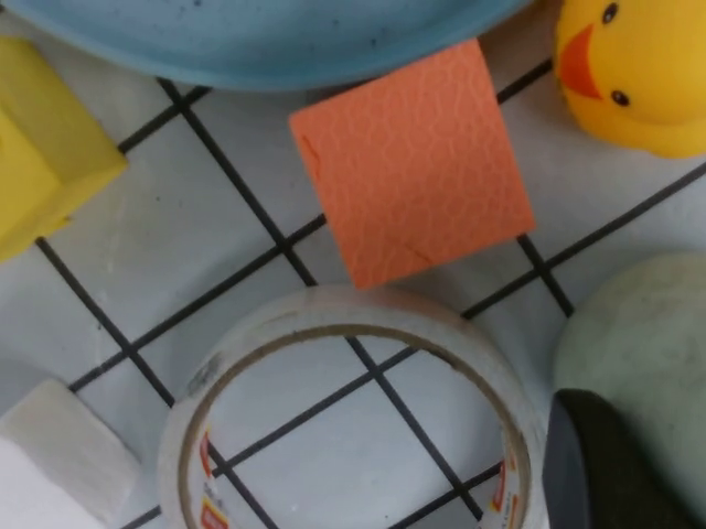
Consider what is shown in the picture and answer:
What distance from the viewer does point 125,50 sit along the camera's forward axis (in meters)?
0.165

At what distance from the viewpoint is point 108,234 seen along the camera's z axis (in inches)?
7.50

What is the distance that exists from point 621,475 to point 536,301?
0.111m

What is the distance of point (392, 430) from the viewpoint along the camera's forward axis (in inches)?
7.75

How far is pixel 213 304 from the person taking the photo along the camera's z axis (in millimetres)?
192

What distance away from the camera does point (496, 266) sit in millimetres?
190

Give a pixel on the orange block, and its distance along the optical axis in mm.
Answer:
[414,160], 141 mm

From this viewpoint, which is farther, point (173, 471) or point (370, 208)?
point (173, 471)

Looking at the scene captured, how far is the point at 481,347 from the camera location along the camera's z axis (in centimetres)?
16.6

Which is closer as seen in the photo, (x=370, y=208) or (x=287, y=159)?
(x=370, y=208)

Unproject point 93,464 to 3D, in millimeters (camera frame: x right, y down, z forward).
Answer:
(-74, 55, 192)

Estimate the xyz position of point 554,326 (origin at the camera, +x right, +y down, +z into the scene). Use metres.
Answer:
(0.057, 0.016, 0.192)

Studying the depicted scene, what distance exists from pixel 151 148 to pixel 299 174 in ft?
0.133

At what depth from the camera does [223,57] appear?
168 millimetres

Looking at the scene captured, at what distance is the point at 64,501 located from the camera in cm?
18.2

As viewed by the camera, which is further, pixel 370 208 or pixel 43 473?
pixel 43 473

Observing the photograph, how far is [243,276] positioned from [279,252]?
12 millimetres

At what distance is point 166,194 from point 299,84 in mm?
50
